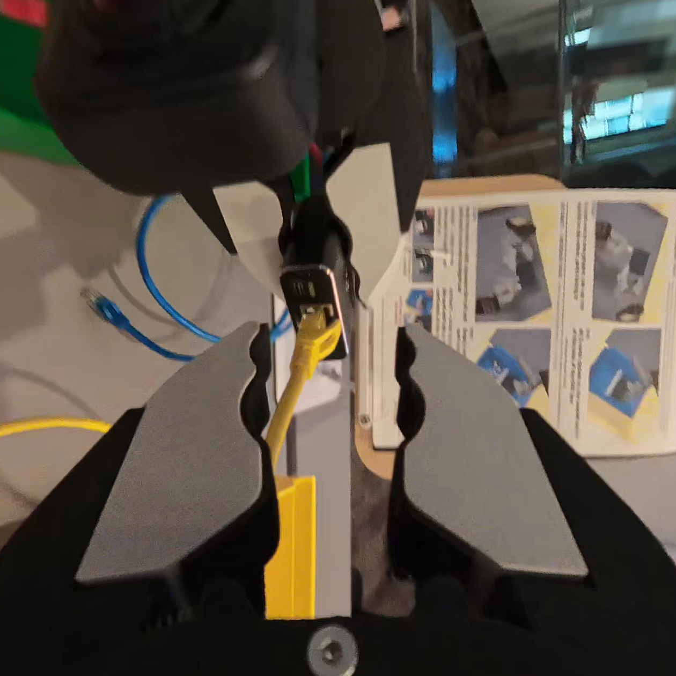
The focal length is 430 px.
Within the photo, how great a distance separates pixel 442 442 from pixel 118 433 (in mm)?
65

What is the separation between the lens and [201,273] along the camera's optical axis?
463 mm

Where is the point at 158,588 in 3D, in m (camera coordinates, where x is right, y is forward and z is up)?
(-0.026, 0.060, -0.036)

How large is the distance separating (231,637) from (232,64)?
75 millimetres

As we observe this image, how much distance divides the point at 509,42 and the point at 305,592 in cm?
544.9

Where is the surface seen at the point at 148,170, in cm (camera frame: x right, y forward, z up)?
(-3.2, 7.4, 2.8)

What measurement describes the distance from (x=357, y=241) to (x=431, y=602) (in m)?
0.150

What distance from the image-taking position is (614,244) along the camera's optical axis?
17.94 inches

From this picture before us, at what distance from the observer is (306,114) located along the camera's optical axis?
7.5 cm

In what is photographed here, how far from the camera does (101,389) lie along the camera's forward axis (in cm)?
36.9

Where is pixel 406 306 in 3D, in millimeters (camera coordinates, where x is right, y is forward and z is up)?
(76, 487, 35)

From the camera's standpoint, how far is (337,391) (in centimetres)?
69.8

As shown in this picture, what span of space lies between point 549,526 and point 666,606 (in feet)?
0.054

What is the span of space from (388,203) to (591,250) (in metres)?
0.378

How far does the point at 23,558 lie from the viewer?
0.063 metres

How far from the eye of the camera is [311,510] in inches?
18.52

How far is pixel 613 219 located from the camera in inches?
17.87

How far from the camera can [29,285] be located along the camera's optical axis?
322 millimetres
